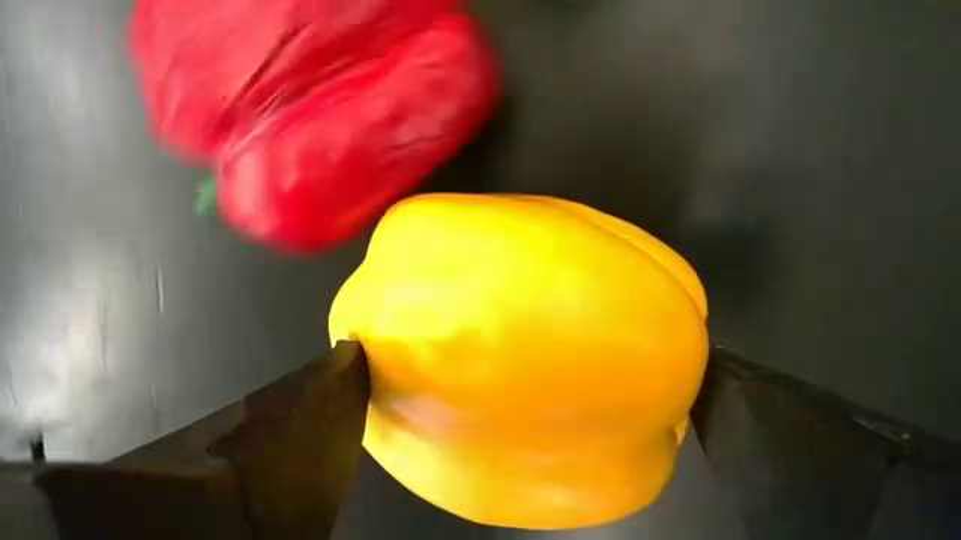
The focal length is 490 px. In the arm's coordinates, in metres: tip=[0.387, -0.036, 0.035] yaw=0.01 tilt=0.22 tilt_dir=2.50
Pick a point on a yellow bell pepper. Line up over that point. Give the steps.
Yellow bell pepper: at (524, 360)
Going straight down, the gripper lands at: (529, 360)
Gap right in the image ≈ 0.001 m
Gap up in the image ≈ 0.010 m
Image right, in the arm's axes = (cos(yaw), sin(yaw)) = (cos(0.01), sin(0.01)) = (1.000, 0.010)
Image up, in the arm's axes = (-sin(yaw), cos(yaw)) = (-0.010, 1.000)
Move = gap right × image right + gap up × image up = 0.001 × (1.000, 0.010) + 0.010 × (-0.010, 1.000) = (0.001, 0.010) m
Target = tip + move = (0.387, -0.036) + (0.001, 0.010) = (0.388, -0.026) m
Distance to move = √(0.001² + 0.010²) = 0.010 m
Lined up before the move (within 0.02 m)? 0.010 < 0.02, so yes
